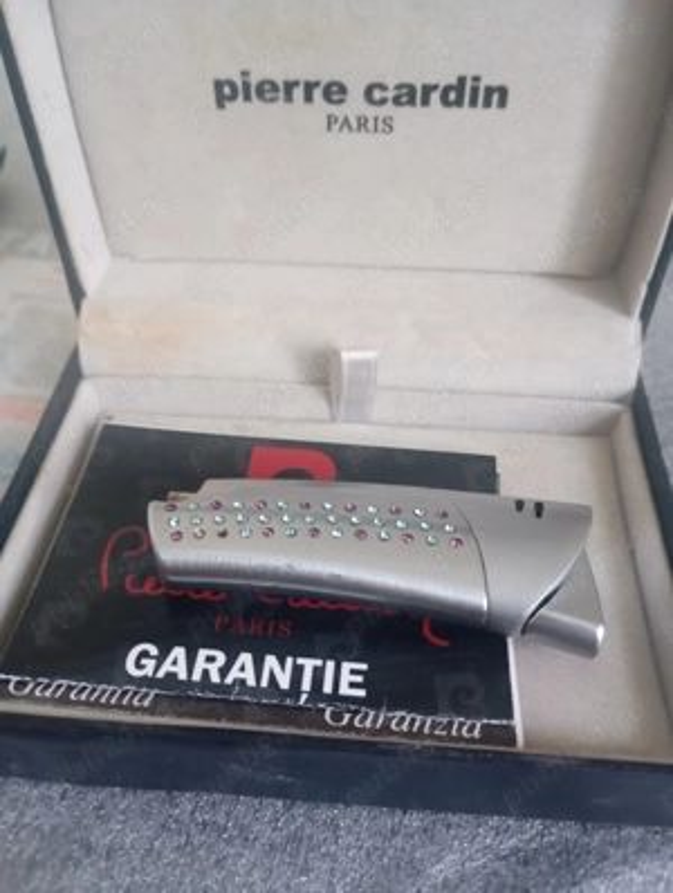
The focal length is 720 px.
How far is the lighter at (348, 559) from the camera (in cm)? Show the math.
Edges: (149, 505), (594, 582)
Actual span ≈ 7.9 cm
Span in pixels = √((594 − 149)² + (582 − 505)²) = 452 px
Depth = focal length × actual span / span in pixels = 720 × 7.9 / 452 = 12.6 cm
